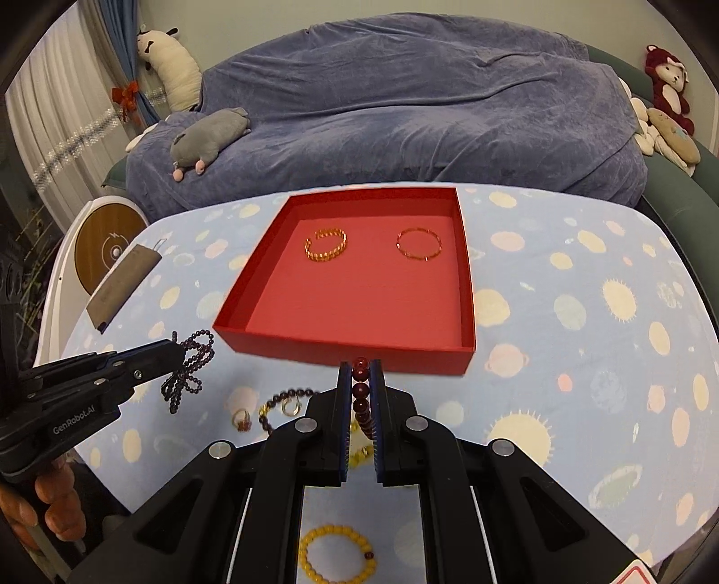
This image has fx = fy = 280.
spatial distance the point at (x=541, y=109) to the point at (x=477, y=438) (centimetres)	115
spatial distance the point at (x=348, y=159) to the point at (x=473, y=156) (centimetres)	39
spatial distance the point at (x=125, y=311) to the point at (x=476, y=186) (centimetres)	67
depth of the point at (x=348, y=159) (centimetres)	80
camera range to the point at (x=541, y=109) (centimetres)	70
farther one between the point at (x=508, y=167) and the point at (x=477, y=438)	point at (x=508, y=167)
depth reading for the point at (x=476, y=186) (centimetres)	41
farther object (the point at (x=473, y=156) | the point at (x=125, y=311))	point at (x=473, y=156)
